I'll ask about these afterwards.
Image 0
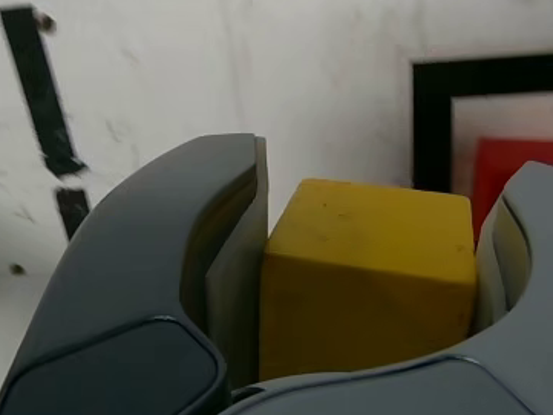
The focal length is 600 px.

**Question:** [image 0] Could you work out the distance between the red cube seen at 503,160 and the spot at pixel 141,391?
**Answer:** Just about 0.224 m.

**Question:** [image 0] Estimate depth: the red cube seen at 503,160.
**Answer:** About 0.258 m from the camera.

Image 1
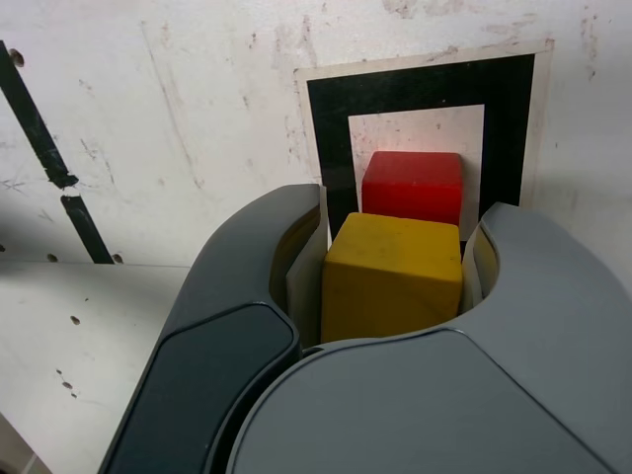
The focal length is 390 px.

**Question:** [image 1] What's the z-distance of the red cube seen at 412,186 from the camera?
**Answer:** About 0.152 m.

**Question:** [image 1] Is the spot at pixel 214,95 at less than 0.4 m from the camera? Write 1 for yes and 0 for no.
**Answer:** 1

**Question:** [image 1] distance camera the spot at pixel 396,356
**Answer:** Its depth is about 0.062 m.

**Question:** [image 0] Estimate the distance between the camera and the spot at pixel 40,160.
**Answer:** I'd say 0.316 m.

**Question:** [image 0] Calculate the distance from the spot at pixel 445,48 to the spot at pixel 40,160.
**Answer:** About 0.211 m, straight-line.

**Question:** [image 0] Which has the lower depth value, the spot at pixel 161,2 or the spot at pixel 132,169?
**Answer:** The spot at pixel 161,2 sits closer.

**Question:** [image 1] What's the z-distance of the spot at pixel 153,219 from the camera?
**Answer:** 0.258 m, roughly.

